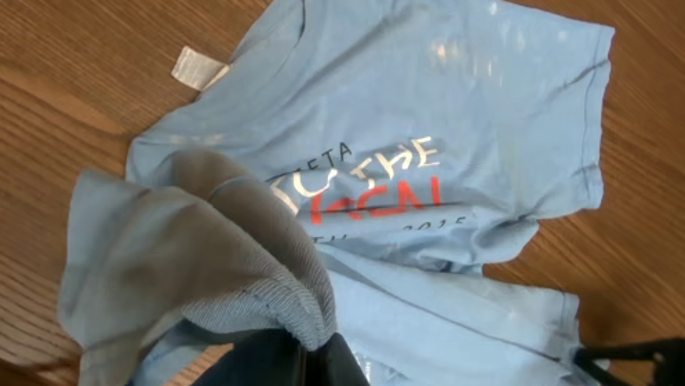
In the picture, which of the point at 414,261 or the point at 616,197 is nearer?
the point at 414,261

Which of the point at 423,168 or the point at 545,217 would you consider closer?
the point at 423,168

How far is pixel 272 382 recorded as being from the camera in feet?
0.225

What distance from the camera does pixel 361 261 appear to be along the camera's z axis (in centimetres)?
36.8

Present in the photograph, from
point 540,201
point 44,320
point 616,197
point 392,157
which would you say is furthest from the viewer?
point 616,197

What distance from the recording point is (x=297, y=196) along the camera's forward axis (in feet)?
1.177

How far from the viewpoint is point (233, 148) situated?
347 mm

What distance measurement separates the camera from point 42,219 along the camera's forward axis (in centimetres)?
30.3

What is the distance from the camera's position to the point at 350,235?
1.203ft

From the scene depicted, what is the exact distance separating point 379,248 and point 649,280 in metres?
0.331

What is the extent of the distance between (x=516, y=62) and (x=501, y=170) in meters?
0.105

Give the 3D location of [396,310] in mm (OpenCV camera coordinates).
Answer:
(45, 99, 379)

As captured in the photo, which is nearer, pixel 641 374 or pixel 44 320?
pixel 44 320

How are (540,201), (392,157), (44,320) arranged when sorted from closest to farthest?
(44,320)
(392,157)
(540,201)

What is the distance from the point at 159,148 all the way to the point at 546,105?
0.363m

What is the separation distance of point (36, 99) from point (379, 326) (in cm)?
31.2

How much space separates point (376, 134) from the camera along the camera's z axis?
15.33 inches

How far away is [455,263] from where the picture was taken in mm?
409

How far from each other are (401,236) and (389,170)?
5.8 cm

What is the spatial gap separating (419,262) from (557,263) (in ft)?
0.530

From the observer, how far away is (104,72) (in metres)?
0.315

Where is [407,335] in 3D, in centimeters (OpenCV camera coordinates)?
(5.5, 12.2, 38.6)

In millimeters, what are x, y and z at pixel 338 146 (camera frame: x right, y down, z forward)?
(-4, -39, 377)
